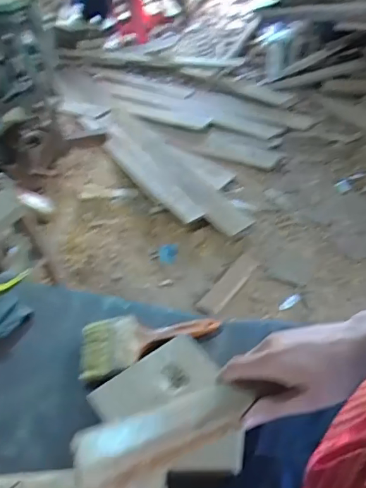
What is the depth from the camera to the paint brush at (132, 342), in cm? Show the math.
Edge pixels: (81, 381), (218, 320)
True size parallel to the image plane ≈ 21.0 cm
Apparent size = √((218 − 81)² + (381 − 320)²) = 150 px
Focal length ≈ 450 px
Distance from the camera = focal length × true size / apparent size = 450 × 21.0 / 150 = 63.0 cm
